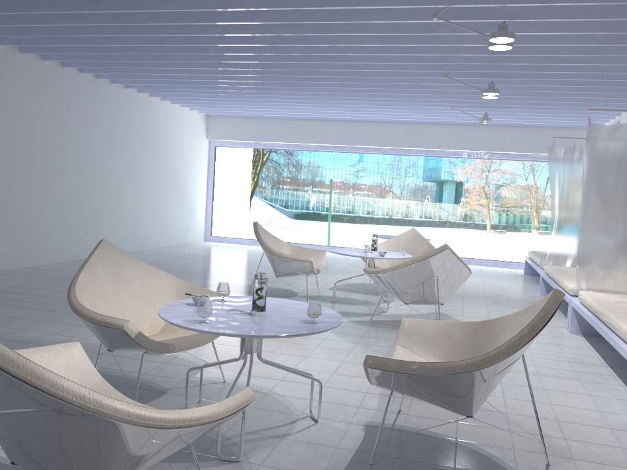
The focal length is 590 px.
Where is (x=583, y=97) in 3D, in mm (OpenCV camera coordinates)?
(3276, -1665, 7124)

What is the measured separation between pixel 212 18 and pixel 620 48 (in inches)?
138

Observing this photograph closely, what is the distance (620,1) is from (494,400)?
2696mm

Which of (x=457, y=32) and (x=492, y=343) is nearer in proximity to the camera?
(x=492, y=343)

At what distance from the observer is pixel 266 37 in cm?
555

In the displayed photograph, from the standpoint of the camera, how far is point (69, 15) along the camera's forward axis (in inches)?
208

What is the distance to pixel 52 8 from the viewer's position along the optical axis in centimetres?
492

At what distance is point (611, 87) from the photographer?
6.42m

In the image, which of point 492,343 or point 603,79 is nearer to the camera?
point 492,343

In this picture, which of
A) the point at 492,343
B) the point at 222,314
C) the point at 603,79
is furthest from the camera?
the point at 603,79

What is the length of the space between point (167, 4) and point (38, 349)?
3382 mm

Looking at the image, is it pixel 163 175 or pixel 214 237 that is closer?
pixel 163 175

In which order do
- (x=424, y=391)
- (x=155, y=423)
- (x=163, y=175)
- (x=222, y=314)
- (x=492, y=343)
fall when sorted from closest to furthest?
(x=155, y=423) → (x=424, y=391) → (x=222, y=314) → (x=492, y=343) → (x=163, y=175)

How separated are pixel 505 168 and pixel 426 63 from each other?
649 centimetres

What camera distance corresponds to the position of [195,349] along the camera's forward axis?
3.93 m

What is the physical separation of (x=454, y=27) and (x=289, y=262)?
8.47ft

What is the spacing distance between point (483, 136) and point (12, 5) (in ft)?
24.6

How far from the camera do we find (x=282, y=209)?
12993 millimetres

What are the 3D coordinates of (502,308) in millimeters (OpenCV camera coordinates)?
(2001, 783, 6209)

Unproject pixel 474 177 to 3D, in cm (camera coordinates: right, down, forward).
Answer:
(327, -118, 1192)

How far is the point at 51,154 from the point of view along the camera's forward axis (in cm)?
727

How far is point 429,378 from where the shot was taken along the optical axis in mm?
2209

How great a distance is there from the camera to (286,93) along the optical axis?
8430mm
